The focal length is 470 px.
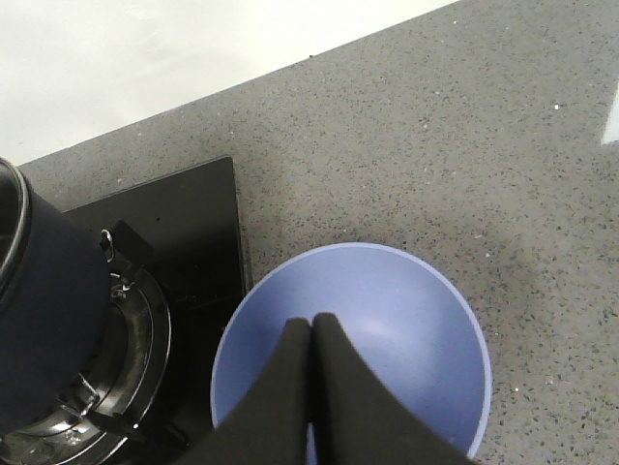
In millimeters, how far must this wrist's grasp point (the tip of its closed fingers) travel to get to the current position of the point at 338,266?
186

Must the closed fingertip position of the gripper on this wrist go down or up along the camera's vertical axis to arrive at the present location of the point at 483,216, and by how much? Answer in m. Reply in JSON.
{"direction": "up", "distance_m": 0.036}

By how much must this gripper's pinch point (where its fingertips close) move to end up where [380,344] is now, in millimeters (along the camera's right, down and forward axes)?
(44, 49, 200)

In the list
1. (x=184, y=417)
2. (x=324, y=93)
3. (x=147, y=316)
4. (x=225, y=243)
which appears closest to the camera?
(x=184, y=417)

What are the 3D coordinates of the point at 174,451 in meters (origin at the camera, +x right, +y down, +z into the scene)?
(-0.095, 0.157, 0.327)

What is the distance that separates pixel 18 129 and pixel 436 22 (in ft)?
1.510

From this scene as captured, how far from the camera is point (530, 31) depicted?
44.5 centimetres

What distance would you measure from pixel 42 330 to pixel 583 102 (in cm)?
41.8

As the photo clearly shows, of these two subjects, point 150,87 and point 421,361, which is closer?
point 421,361

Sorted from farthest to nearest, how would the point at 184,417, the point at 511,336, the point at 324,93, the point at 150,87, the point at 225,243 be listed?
1. the point at 150,87
2. the point at 324,93
3. the point at 225,243
4. the point at 184,417
5. the point at 511,336

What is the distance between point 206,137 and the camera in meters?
0.496

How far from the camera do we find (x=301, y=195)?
419 millimetres

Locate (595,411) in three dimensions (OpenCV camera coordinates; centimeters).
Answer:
(16.0, 10.7, 27.1)

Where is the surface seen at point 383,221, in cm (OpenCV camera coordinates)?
(5.6, -0.1, 37.9)

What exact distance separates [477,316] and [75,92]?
448mm

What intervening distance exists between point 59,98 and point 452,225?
419 millimetres

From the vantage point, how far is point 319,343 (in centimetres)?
9.7

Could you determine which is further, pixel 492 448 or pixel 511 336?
pixel 511 336

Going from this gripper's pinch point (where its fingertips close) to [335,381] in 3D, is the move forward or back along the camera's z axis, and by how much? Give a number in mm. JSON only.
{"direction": "back", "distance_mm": 34}

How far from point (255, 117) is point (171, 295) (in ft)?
0.664

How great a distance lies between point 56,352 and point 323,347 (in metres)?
0.234

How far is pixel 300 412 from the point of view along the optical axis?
0.245ft

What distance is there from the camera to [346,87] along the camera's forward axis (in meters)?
0.475

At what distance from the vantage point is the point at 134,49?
1.565ft

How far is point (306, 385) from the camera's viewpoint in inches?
3.37

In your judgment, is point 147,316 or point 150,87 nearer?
point 147,316

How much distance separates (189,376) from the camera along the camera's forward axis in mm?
353
